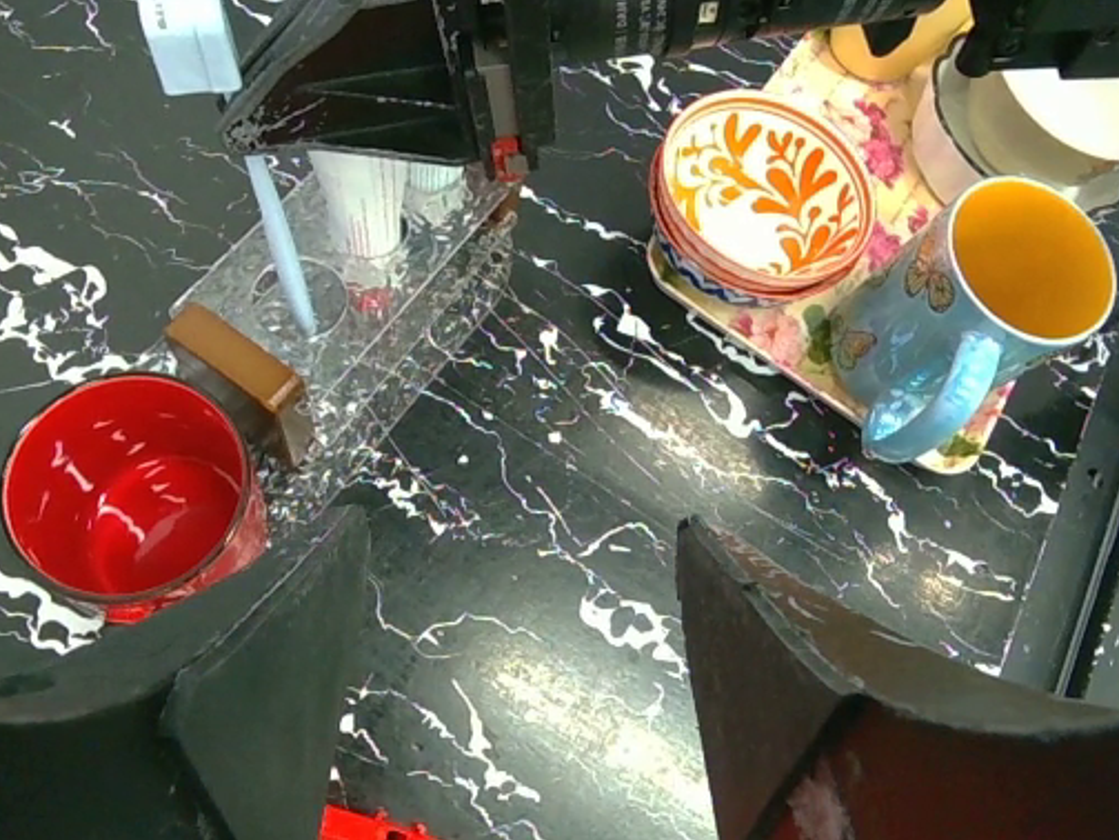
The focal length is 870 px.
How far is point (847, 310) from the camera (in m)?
0.468
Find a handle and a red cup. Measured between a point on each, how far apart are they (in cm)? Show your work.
Handle: at (909, 423), depth ≈ 39.8 cm
Red cup: at (134, 503), depth ≈ 39.0 cm
Difference in the image plane ≈ 35.6 cm
Depth difference = 39.8 - 39.0 = 0.8 cm
Distance = sqrt(difference in the image plane^2 + depth difference^2) = sqrt(35.6^2 + 0.8^2) = 35.6 cm
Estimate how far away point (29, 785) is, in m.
0.051
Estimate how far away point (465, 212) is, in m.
0.403
